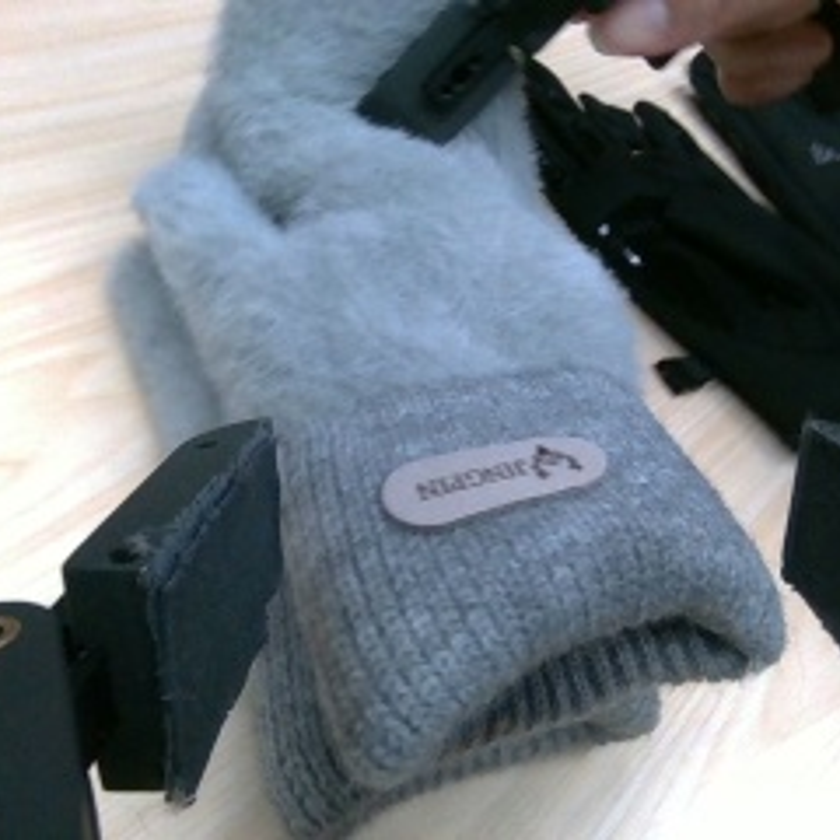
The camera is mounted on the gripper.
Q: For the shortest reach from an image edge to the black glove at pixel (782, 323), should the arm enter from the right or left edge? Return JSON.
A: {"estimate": "right"}
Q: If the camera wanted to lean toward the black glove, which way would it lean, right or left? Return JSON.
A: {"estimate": "right"}
